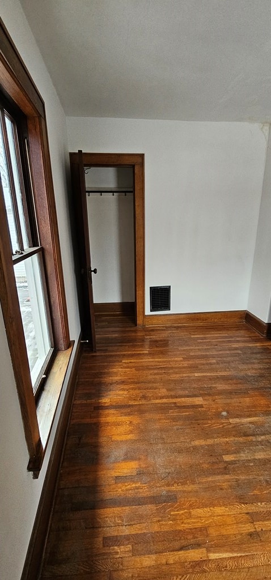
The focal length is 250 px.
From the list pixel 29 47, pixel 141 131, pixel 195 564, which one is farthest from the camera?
pixel 141 131

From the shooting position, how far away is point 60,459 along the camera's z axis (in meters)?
1.47

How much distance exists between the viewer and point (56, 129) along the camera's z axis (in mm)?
2000

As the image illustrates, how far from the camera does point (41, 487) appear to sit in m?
1.14

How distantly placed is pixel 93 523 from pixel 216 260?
111 inches

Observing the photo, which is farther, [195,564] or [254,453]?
[254,453]

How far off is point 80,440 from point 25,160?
1.76 metres

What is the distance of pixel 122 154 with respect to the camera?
8.93ft

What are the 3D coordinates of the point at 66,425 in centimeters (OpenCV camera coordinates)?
(-47, 92, 168)

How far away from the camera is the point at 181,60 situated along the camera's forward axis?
1646 mm

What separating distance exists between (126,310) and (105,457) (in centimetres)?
235

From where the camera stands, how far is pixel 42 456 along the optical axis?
1.03 metres

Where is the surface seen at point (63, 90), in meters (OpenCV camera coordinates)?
(-0.59, -1.64, 2.02)

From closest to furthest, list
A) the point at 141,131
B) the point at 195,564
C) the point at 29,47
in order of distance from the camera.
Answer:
the point at 195,564 < the point at 29,47 < the point at 141,131

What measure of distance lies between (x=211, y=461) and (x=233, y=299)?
2281 mm

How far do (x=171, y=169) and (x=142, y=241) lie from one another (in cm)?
88

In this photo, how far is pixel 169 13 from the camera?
1269mm

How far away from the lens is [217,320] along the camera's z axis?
11.1ft

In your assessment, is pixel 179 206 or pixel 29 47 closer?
pixel 29 47

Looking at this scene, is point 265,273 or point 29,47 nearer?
point 29,47

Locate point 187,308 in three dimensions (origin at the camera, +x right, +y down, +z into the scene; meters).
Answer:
(0.70, 0.25, 3.32)

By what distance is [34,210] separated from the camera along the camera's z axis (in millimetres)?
1517

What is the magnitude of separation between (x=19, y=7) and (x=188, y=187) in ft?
6.90
